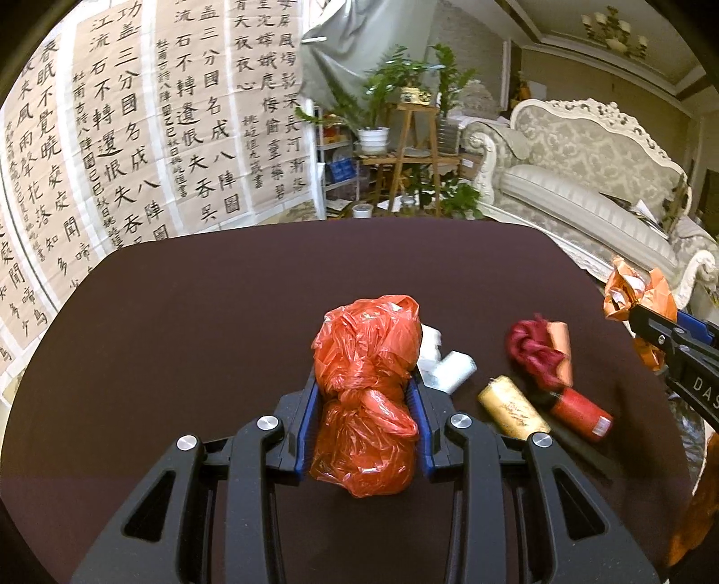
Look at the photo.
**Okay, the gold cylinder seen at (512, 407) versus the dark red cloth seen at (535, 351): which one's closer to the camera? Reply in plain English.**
Should be the gold cylinder.

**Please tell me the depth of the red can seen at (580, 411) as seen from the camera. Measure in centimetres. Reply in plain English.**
Somewhere near 12.9 cm.

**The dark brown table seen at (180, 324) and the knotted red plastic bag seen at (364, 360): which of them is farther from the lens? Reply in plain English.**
The dark brown table is further away.

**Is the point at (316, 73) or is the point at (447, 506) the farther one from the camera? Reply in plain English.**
It's the point at (316, 73).

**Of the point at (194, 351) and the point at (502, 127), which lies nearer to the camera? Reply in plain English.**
The point at (194, 351) is nearer.

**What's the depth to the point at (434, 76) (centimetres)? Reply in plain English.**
98.6 cm or so.

